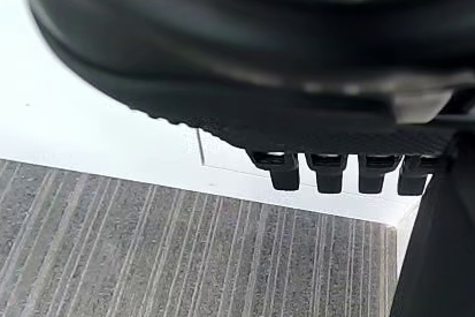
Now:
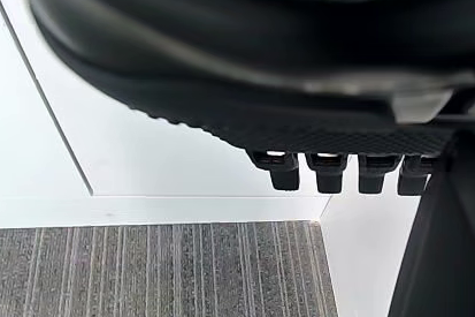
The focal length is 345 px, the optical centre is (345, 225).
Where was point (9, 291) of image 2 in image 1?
[119, 234]
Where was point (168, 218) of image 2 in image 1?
[259, 197]
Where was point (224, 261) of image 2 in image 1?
[300, 247]
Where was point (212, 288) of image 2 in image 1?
[284, 270]
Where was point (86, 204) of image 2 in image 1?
[196, 171]
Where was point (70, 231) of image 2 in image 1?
[177, 192]
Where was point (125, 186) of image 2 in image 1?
[231, 161]
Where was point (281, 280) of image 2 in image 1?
[348, 277]
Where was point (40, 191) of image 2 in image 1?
[161, 153]
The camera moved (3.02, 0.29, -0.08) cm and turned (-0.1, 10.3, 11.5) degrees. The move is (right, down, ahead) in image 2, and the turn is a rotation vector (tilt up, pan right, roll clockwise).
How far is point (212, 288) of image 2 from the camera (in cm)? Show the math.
Match in image 1: (284, 270)
Lens distortion: small
Without the rotation = (284, 270) rotated by (0.1, -10.3, -11.5) degrees = (229, 290)
Shift in x = 229 - 212 = 17 px
Pixels from centre = 229 - 345 = -116 px
Depth = (focal length × move right - pixels from centre × move ahead) / shift = (345 × 3.02 - (-116) × (-0.08)) / 17 = (1041.9 - 9.28) / 17 = 1032.62 / 17 = 60.7 cm
